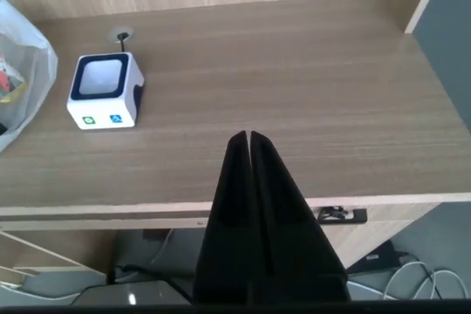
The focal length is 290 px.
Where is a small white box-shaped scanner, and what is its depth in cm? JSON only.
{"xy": [107, 83], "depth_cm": 44.5}
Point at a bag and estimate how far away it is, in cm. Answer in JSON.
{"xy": [23, 44], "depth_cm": 52.7}
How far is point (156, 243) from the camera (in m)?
1.037
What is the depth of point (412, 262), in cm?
98.6
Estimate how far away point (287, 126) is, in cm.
44.2
